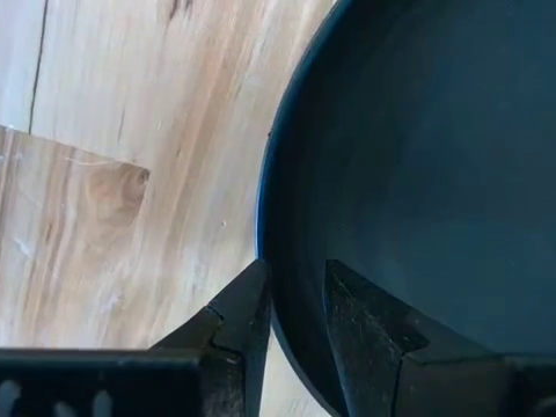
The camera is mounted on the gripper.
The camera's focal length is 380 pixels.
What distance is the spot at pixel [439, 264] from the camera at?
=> 13.4 centimeters
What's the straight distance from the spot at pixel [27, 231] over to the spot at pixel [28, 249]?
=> 0.6 centimeters
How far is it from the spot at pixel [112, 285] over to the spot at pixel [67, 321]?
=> 2.0 centimeters
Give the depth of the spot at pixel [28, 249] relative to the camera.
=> 11.3 centimeters
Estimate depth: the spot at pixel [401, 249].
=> 13.1 centimeters
